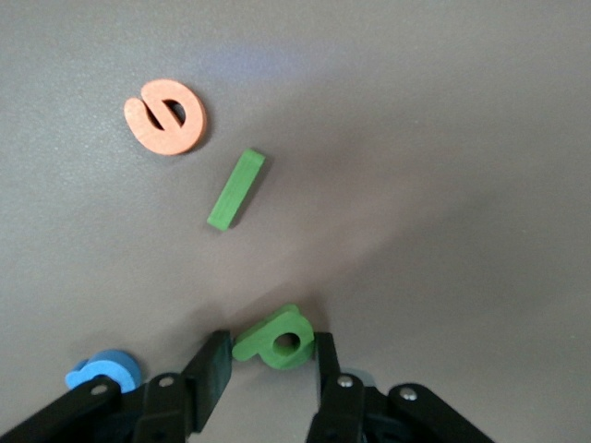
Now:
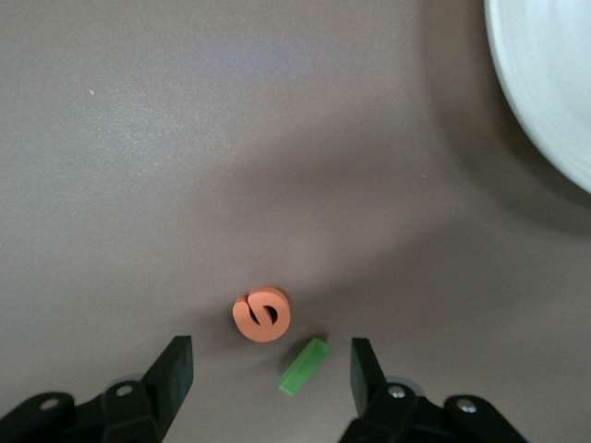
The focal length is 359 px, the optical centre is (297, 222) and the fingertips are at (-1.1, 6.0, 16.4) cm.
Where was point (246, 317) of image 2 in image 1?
[142, 118]
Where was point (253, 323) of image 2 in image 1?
[153, 127]
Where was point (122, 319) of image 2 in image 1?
out of view
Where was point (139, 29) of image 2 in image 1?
out of view
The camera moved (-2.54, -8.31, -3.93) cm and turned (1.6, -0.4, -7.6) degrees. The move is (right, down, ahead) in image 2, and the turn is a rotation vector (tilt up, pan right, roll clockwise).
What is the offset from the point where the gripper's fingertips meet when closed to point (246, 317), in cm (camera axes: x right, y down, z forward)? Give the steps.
Same point in image 1: (142, 118)
Lens distortion: small
Without the rotation = (142, 118) rotated by (-1.6, 0.4, 7.6) degrees = (161, 110)
Parallax in y = 110 - 317 = -207 px
Pixels from centre = 110 - 222 = -112 px
Depth = (focal length * move down - pixels from centre * move ahead) / parallax = (359 * (-8.31) - (-112) * (-3.93)) / (-207) = (-2983.29 - 440.16) / (-207) = -3423.45 / (-207) = 16.5 cm
Right of the camera = (x - centre x) * depth / focal length = (246 - 297) * 16.5 / 359 = -2.3 cm
Down from the camera = (y - centre y) * depth / focal length = (317 - 222) * 16.5 / 359 = 4.4 cm
From the fingertips = (right, down, depth) - fingertips = (-2.3, 4.4, 16.5) - (-1.1, 6.0, 16.4) = (-1.2, -1.6, 0.1) cm
Between the fingers? maybe
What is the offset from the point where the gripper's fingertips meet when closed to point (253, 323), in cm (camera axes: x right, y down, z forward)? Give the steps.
Same point in image 1: (153, 127)
Lens distortion: small
Without the rotation = (153, 127) rotated by (-1.6, 0.4, 7.6) degrees = (170, 120)
Parallax in y = 120 - 323 = -203 px
Pixels from centre = 120 - 222 = -102 px
Depth = (focal length * move down - pixels from centre * move ahead) / parallax = (359 * (-8.31) - (-102) * (-3.93)) / (-203) = (-2983.29 - 400.86) / (-203) = -3384.15 / (-203) = 16.7 cm
Right of the camera = (x - centre x) * depth / focal length = (253 - 297) * 16.7 / 359 = -2.0 cm
Down from the camera = (y - centre y) * depth / focal length = (323 - 222) * 16.7 / 359 = 4.7 cm
From the fingertips = (right, down, depth) - fingertips = (-2.0, 4.7, 16.7) - (-1.1, 6.0, 16.4) = (-0.9, -1.3, 0.3) cm
Between the fingers? maybe
